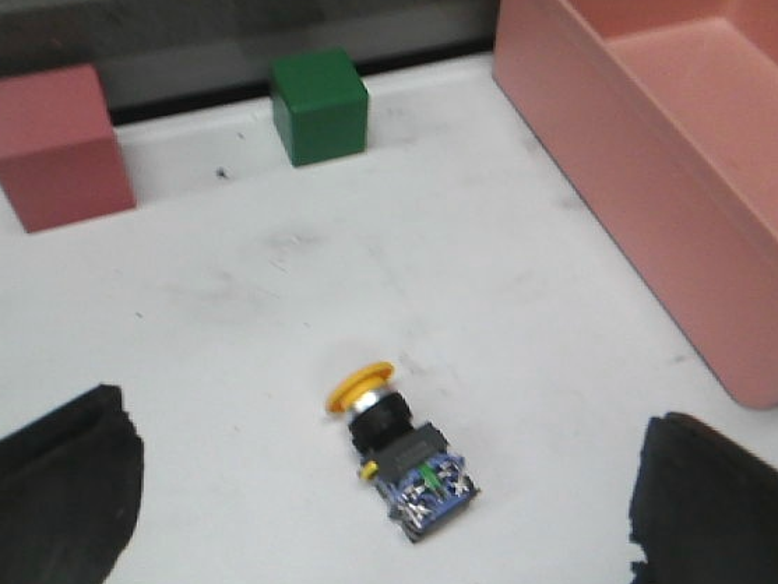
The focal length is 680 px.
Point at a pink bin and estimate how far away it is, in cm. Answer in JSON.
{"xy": [689, 106], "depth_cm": 49.6}
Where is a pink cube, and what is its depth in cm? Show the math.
Location: (46, 130)
Edges: (29, 74), (73, 222)
Span in pixels = √((73 − 29)² + (222 − 74)²) = 154 px
True span ≈ 8.0 cm
Distance = focal length × true span ÷ span in pixels = 680 × 8.0 ÷ 154 = 35.3 cm
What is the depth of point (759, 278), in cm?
31.4
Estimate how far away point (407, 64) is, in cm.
48.6
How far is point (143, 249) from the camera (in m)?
0.383
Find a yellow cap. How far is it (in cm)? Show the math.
Location: (376, 375)
Edges: (325, 407), (391, 363)
Span in pixels = √((391 − 325)² + (407 − 363)²) = 79 px
True span ≈ 3.7 cm
Distance = focal length × true span ÷ span in pixels = 680 × 3.7 ÷ 79 = 31.8 cm
